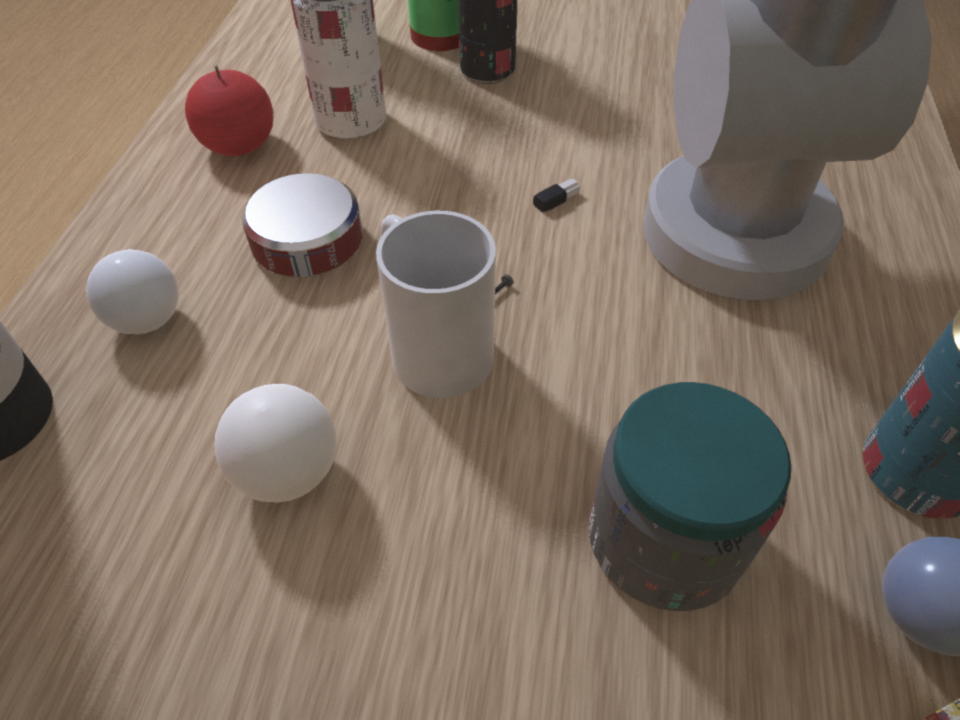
Grasp planning: width of the ball at (275, 443)? (in centimeters) Digits only. Answer: 6.4
Range to the jar at (687, 494)? (in centimeters) Digits only. Answer: 34.0
